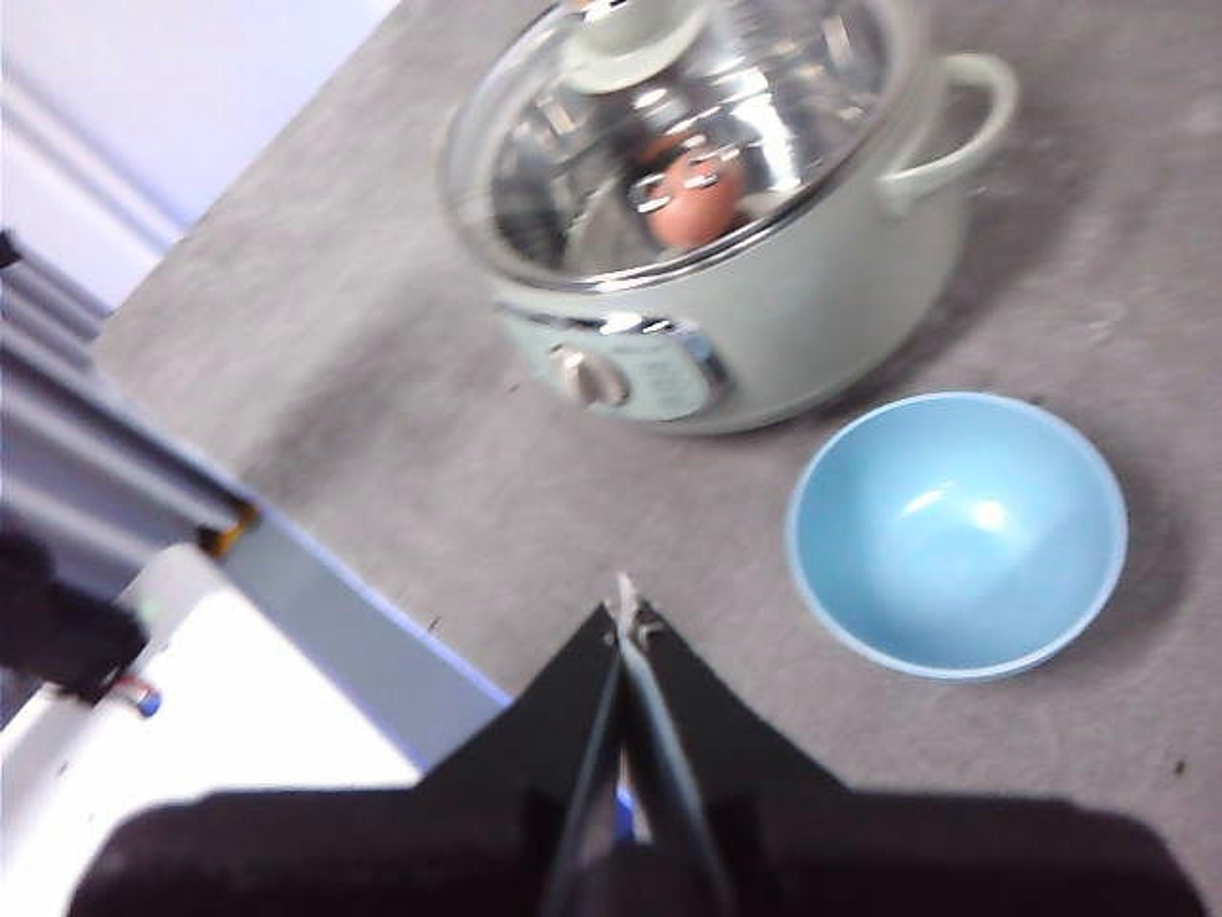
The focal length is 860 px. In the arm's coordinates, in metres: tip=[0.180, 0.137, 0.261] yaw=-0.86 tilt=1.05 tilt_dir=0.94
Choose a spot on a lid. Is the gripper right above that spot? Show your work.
Lid: pixel (638, 134)
Where the gripper would land: (859, 903)
Gap right in the picture ≈ -0.054 m
Gap up in the picture ≈ 0.387 m
Picture right, in the arm's axes = (cos(yaw), sin(yaw)) = (cos(-0.86), sin(-0.86)) = (0.652, -0.758)
Picture up, in the arm's axes = (-sin(yaw), cos(yaw)) = (0.758, 0.652)
Move = gap right · picture right + gap up · picture up = -0.054 · (0.652, -0.758) + 0.387 · (0.758, 0.652) = (0.258, 0.293) m
Target = tip + move = (0.180, 0.137) + (0.258, 0.293) = (0.438, 0.430) m
Distance to move = √(0.258² + 0.293²) = 0.390 m
Lined up (within 0.02 m)? 0.390 ≥ 0.02, so no
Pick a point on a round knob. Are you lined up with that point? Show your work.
Round knob: pixel (587, 377)
Where the gripper would land: (859, 903)
Gap right in the picture ≈ -0.079 m
Gap up in the picture ≈ 0.205 m
Picture right, in the arm's axes = (cos(yaw), sin(yaw)) = (cos(-0.86), sin(-0.86)) = (0.652, -0.758)
Picture up, in the arm's axes = (-sin(yaw), cos(yaw)) = (0.758, 0.652)
Move = gap right · picture right + gap up · picture up = -0.079 · (0.652, -0.758) + 0.205 · (0.758, 0.652) = (0.104, 0.194) m
Target = tip + move = (0.180, 0.137) + (0.104, 0.194) = (0.284, 0.331) m
Distance to move = √(0.104² + 0.194²) = 0.220 m
Lined up (within 0.02 m)? 0.220 ≥ 0.02, so no
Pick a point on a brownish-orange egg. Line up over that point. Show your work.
Brownish-orange egg: pixel (701, 205)
Where the gripper would land: (859, 903)
Gap right in the picture ≈ -0.020 m
Gap up in the picture ≈ 0.305 m
Picture right, in the arm's axes = (cos(yaw), sin(yaw)) = (cos(-0.86), sin(-0.86)) = (0.652, -0.758)
Picture up, in the arm's axes = (-sin(yaw), cos(yaw)) = (0.758, 0.652)
Move = gap right · picture right + gap up · picture up = -0.020 · (0.652, -0.758) + 0.305 · (0.758, 0.652) = (0.218, 0.214) m
Target = tip + move = (0.180, 0.137) + (0.218, 0.214) = (0.398, 0.351) m
Distance to move = √(0.218² + 0.214²) = 0.305 m
Lined up to begin with (within 0.02 m)? 0.305 ≥ 0.02, so no
